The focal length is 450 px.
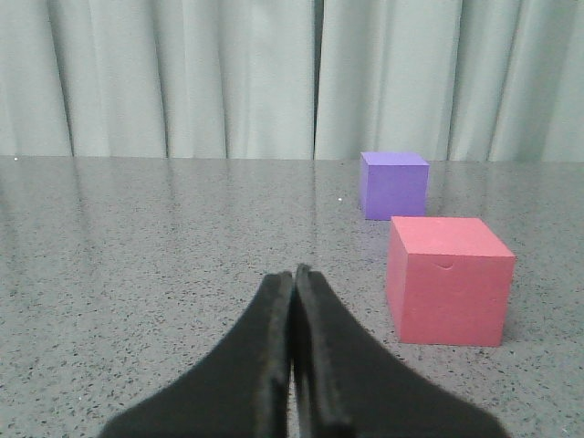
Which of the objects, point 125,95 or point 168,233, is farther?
point 125,95

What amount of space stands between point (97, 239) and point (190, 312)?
16.8 cm

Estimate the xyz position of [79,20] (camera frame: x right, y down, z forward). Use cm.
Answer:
(-31.9, -26.7, 67.6)

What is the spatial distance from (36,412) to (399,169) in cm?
35.3

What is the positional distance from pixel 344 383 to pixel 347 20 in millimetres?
662

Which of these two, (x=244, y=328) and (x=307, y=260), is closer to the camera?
(x=244, y=328)

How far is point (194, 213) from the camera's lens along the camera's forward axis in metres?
0.489

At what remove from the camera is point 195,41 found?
0.670 metres

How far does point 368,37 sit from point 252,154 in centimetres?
25.6

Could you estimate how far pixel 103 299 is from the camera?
12.63 inches

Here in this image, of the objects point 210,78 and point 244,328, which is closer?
point 244,328

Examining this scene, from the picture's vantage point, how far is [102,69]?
0.683 m

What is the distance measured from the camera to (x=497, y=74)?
673mm

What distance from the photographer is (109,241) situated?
419 mm

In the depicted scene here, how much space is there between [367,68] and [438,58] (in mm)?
105

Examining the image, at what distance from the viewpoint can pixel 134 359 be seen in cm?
25.9

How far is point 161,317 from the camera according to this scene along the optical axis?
0.982 feet

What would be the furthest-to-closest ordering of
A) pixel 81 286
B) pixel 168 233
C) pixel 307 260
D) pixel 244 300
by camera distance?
1. pixel 168 233
2. pixel 307 260
3. pixel 81 286
4. pixel 244 300

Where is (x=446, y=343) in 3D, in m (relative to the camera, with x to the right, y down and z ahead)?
(0.092, 0.087, 0.270)

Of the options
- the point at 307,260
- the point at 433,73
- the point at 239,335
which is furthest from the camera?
the point at 433,73

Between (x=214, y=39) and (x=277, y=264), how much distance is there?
437 millimetres

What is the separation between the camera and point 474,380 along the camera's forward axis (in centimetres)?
24.2

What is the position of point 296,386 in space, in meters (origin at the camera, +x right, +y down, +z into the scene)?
(0.001, 0.044, 0.105)
